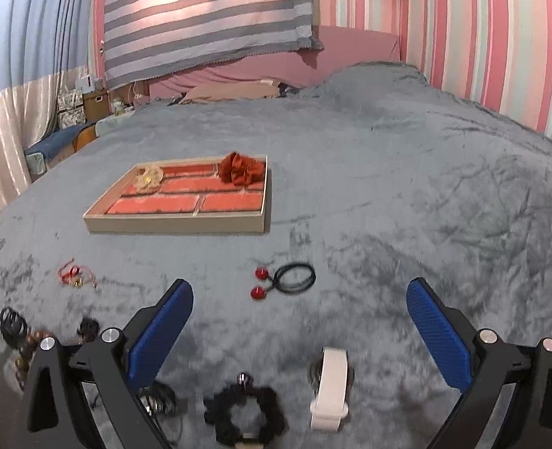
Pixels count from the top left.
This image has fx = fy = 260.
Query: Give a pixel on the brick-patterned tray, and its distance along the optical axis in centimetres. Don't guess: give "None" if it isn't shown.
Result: (179, 229), 38.1 cm
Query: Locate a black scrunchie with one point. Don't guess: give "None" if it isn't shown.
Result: (245, 415)
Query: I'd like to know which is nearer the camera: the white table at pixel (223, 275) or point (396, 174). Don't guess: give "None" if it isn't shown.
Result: None
